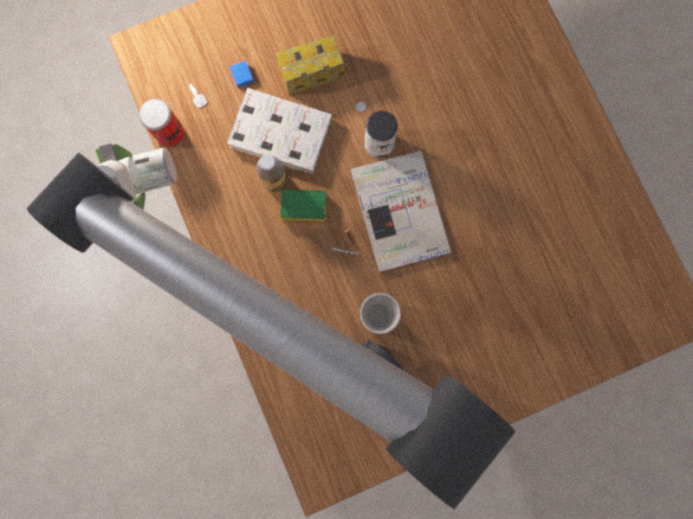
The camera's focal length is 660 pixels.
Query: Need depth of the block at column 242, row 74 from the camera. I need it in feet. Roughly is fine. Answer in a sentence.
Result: The distance between the lens and the block at column 242, row 74 is 5 feet.
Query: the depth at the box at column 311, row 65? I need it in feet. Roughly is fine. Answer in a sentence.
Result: In this image, the depth of the box at column 311, row 65 is roughly 5 feet.
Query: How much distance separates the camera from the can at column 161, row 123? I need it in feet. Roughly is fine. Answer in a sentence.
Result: The can at column 161, row 123 is at a depth of 4 feet.
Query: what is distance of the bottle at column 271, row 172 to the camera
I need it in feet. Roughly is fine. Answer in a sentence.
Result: From where the picture was taken, the bottle at column 271, row 172 is about 4 feet away.
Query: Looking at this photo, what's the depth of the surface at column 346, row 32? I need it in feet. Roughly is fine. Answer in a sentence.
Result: From where the picture was taken, the surface at column 346, row 32 is about 5 feet away.
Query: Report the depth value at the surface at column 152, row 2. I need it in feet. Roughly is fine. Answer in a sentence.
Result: The z-distance from the camera to the surface at column 152, row 2 is 7 feet.
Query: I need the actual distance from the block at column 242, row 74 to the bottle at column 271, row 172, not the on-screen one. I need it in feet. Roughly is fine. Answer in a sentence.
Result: distance from the block at column 242, row 74 to the bottle at column 271, row 172 is roughly 1 foot
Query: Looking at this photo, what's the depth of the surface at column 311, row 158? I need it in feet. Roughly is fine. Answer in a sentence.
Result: The camera sees the surface at column 311, row 158 at a depth of 5 feet.
